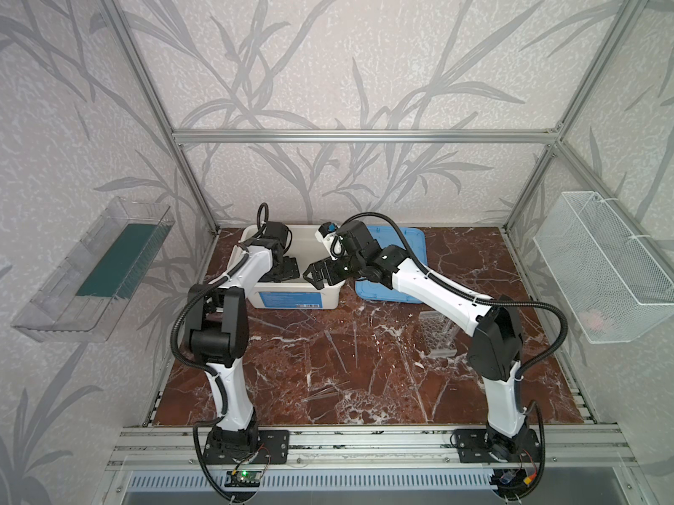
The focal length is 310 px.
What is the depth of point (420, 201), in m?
1.206
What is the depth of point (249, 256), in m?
0.651
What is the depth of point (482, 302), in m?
0.514
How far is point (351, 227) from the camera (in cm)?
65.8
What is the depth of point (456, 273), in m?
1.101
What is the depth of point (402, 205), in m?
1.219
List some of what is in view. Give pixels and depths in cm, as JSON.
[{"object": "clear acrylic test tube rack", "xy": [432, 324], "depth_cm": 94.0}]
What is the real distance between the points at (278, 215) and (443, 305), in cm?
85.5
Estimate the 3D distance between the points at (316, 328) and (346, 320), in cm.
9.8
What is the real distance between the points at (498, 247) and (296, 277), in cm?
77.9
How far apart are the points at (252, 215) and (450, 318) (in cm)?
92.8
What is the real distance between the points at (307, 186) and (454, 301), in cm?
76.4
